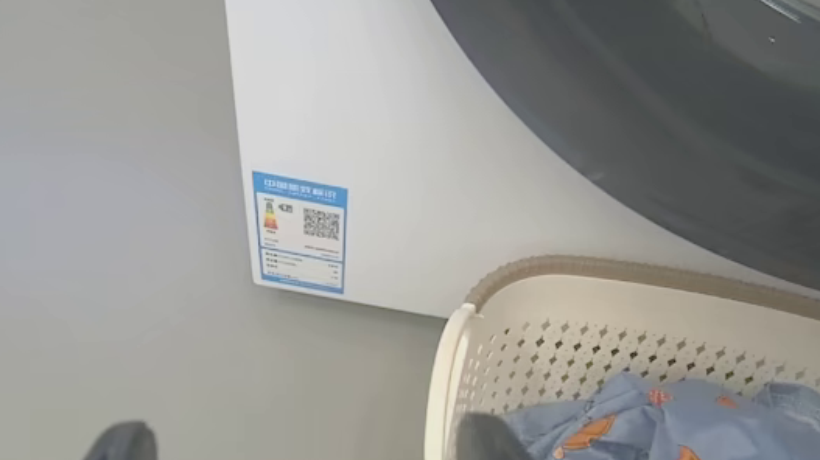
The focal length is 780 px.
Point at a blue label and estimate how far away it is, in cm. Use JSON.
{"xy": [297, 232], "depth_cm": 53.6}
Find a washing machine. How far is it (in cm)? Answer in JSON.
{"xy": [343, 72], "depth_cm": 42.5}
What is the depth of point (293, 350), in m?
0.577
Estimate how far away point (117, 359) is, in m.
0.568
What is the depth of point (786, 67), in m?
0.337
